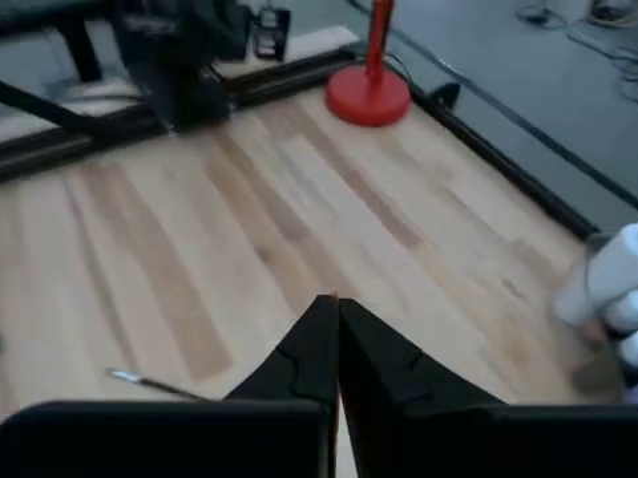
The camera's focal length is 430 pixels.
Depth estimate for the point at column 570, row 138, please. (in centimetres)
Around 220.1 cm.
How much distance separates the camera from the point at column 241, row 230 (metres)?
Around 0.574 m.
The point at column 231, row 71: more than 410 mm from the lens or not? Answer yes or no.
Yes.
